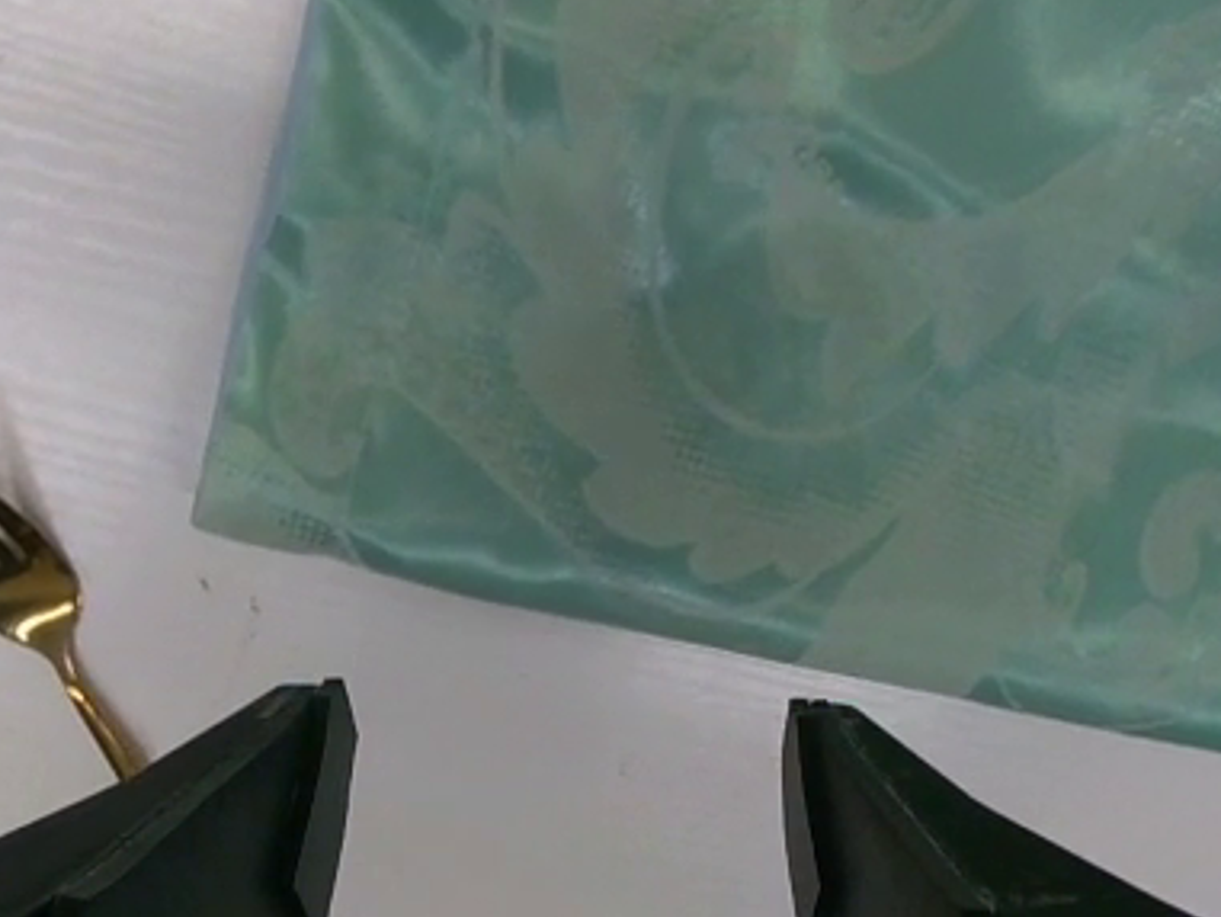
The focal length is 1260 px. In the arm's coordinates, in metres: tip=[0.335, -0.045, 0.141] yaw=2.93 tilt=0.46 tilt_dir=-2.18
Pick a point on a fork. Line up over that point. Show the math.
Fork: at (8, 572)
Spot straight below the gripper: (471, 407)
Offset right in the picture ~ -0.097 m
Offset up in the picture ~ -0.033 m
Picture right, in the arm's axes = (cos(yaw), sin(yaw)) = (cos(2.93), sin(2.93)) = (-0.978, 0.210)
Picture up, in the arm's axes = (-sin(yaw), cos(yaw)) = (-0.210, -0.978)
Move = offset right * picture right + offset up * picture up = -0.097 * (-0.978, 0.210) + (-0.033) * (-0.210, -0.978) = (0.102, 0.012) m
New position = tip + move = (0.335, -0.045) + (0.102, 0.012) = (0.437, -0.033) m
Distance to move = sqrt(0.102**2 + 0.012**2) = 0.103 m
Lined up already (within 0.02 m)? 0.103 >= 0.02, so no
